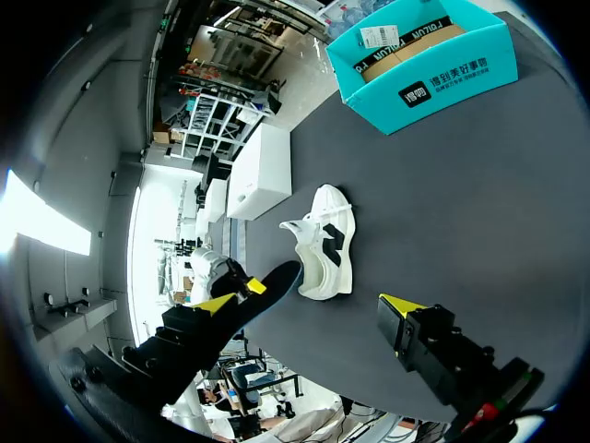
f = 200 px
Q1. What distance separates pixel x=472, y=278 from the camera?
A1. It's roughly 0.24 m from the lens.

Q2. Identify the one closer to the camera: pixel x=202, y=163 or the white box at x=263, y=170.
A2. It's the white box at x=263, y=170.

Q3. what is distance of pixel x=172, y=187 to the camera
A3. Around 3.96 m.

Q4. Need depth of pixel x=246, y=80 from the camera.
A4. That's 2.74 m.

Q5. I'd like the distance from the camera to pixel x=323, y=390.
A5. 1.43 m.

Q6. Tell me the distance between the camera and pixel x=363, y=373.
A6. Estimated at 0.37 m.

Q7. Find the distance between pixel x=179, y=291 and the camera.
A7. Close to 3.47 m.

